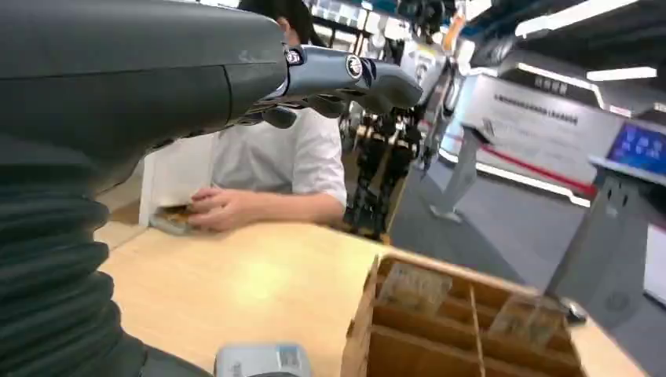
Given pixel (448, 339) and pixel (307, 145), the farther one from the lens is pixel (307, 145).
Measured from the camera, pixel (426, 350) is 27.9 cm away.
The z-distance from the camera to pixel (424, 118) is 197.9 cm.
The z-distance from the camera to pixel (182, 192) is 57.3 cm.
